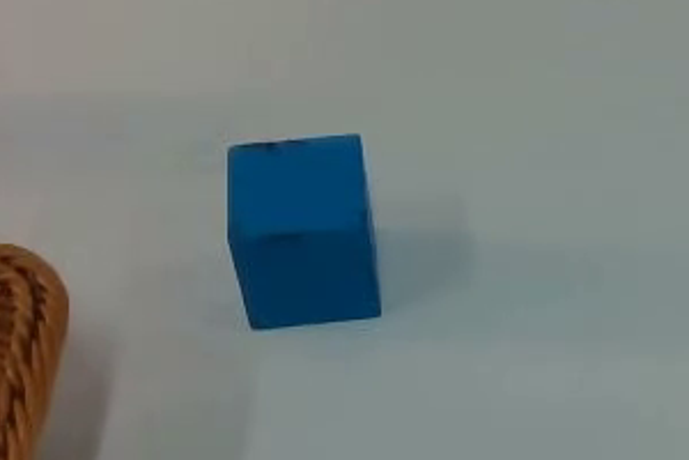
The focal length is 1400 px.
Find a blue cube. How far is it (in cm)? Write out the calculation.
Position in the image: (302, 228)
Endpoints: (290, 141), (310, 322)
Apparent size = √((310 − 290)² + (322 − 141)²) = 182 px
True size ≈ 6.7 cm
Depth = focal length × true size ÷ apparent size = 1400 × 6.7 ÷ 182 = 51.5 cm
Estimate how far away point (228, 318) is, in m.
0.532
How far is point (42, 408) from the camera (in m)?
0.431
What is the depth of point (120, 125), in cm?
60.8
